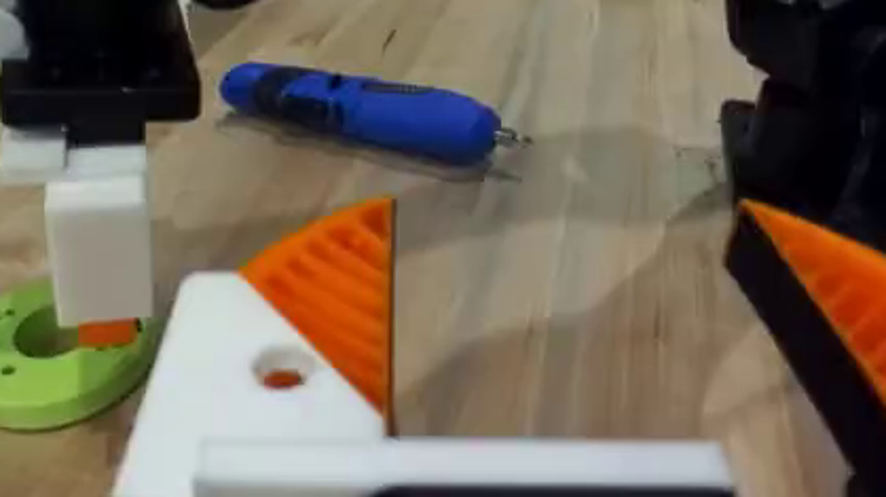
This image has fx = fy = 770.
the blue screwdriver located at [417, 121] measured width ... 4.2 centimetres
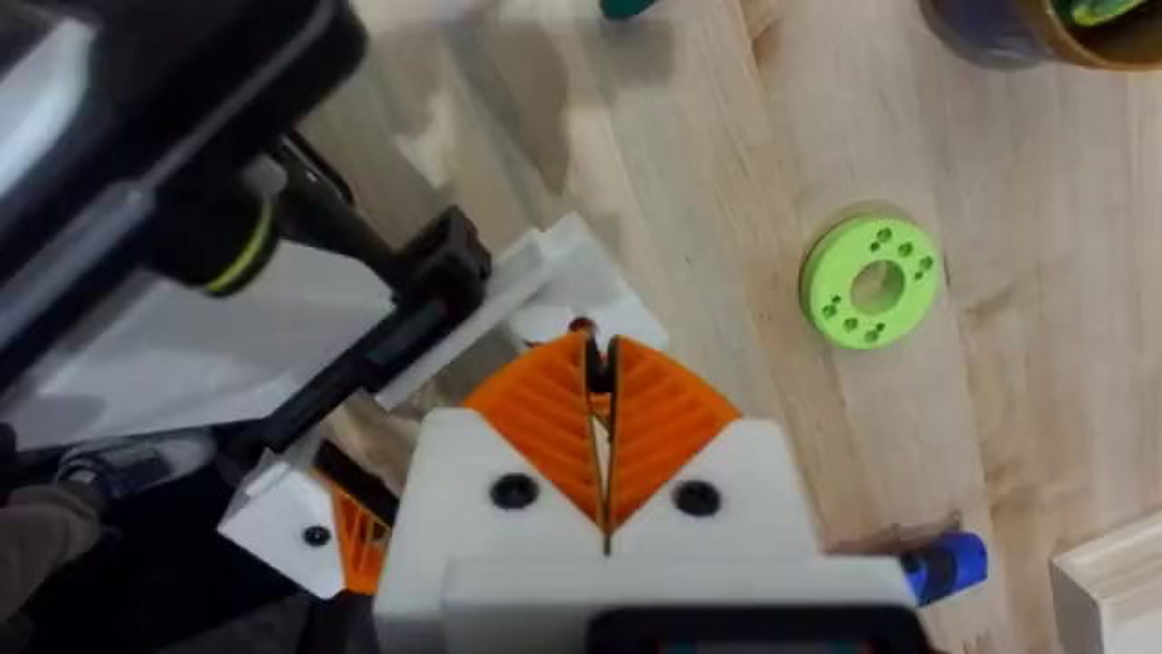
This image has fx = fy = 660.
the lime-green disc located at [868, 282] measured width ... 8.5 centimetres
